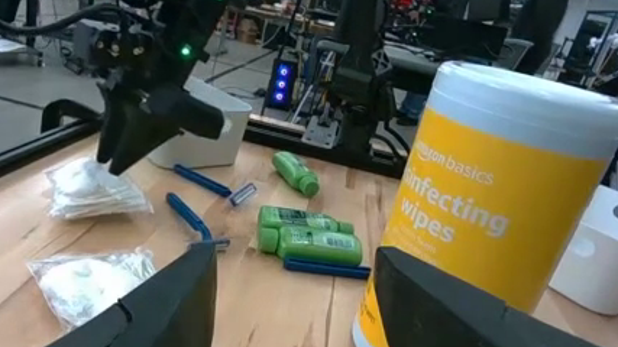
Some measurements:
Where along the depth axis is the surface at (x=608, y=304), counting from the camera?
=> I'd estimate 43.9 centimetres.
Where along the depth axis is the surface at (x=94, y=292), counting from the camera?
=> I'd estimate 27.6 centimetres.
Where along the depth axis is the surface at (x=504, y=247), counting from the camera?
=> I'd estimate 24.4 centimetres.
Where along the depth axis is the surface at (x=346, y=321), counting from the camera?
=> I'd estimate 33.9 centimetres.
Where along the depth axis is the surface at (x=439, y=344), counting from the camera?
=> I'd estimate 7.9 centimetres.
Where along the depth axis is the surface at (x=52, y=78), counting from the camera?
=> I'd estimate 264.0 centimetres.
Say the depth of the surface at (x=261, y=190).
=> Around 53.2 centimetres.
